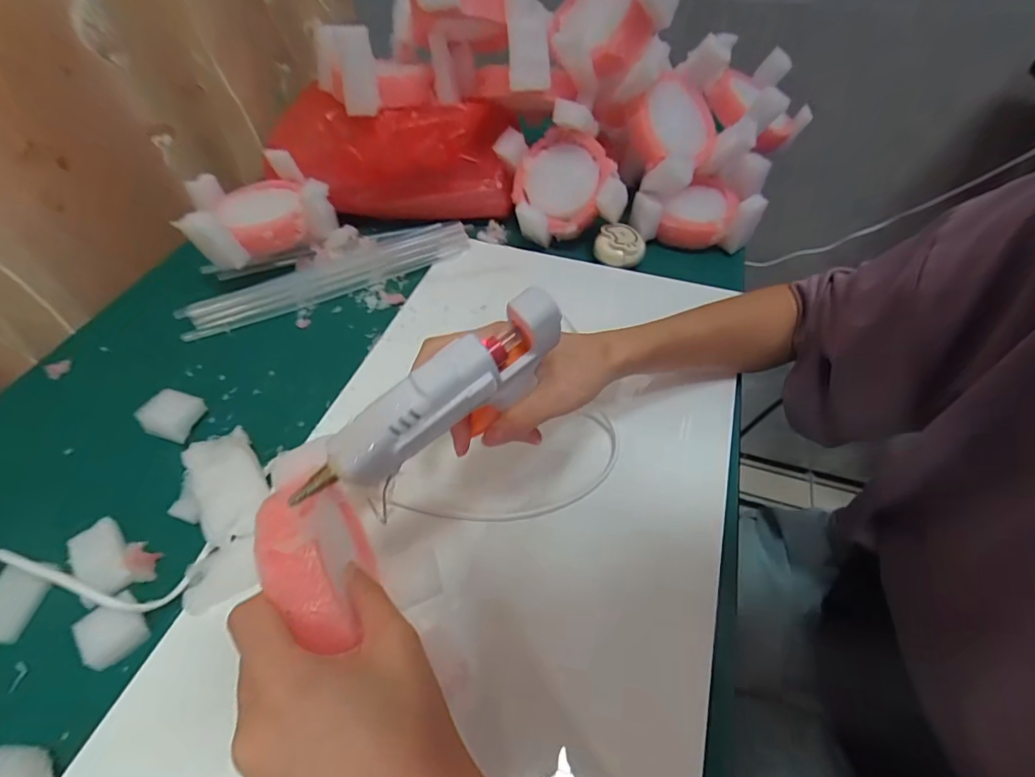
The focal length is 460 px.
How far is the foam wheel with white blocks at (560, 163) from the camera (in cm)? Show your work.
Edge pixels: (563, 99), (612, 223)
Physical size ≈ 13.5 cm
Size in the image = √((612 - 563)² + (223 - 99)²) = 133 px
Distance = focal length × physical size / size in the image = 460 × 13.5 / 133 = 46.7 cm
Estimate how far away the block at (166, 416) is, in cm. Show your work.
Edge pixels: (134, 414), (207, 408)
Physical size ≈ 5.7 cm
Size in the image = √((207 - 134)² + (414 - 408)²) = 73 px
Distance = focal length × physical size / size in the image = 460 × 5.7 / 73 = 35.9 cm
